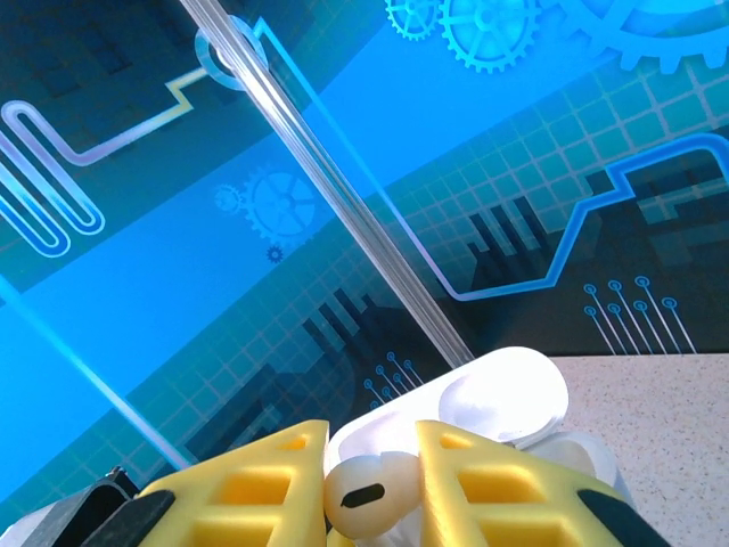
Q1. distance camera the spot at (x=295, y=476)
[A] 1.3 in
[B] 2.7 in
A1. B

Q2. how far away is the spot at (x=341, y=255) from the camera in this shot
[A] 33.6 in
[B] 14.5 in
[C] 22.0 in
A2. A

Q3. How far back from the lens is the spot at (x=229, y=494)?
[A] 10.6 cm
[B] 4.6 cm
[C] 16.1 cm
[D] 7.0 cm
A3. D

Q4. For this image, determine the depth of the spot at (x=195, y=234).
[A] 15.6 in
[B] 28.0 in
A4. B

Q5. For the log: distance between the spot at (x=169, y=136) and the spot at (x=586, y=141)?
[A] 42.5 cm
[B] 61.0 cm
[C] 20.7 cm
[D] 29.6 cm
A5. B

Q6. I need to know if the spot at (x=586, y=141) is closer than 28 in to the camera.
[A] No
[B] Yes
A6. B

